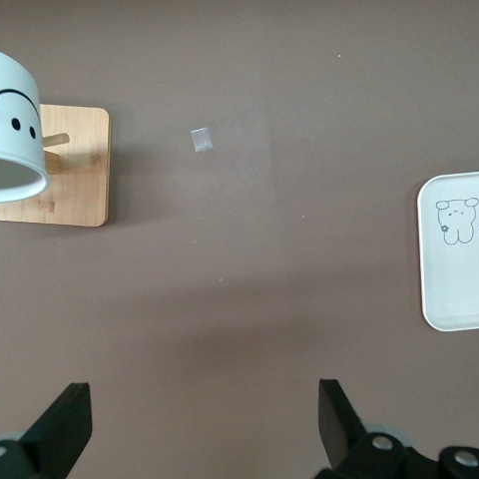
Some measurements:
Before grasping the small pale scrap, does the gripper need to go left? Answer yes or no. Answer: yes
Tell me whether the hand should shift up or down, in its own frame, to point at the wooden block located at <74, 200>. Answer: up
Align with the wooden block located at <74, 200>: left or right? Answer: left
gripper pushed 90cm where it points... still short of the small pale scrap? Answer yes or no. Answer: no
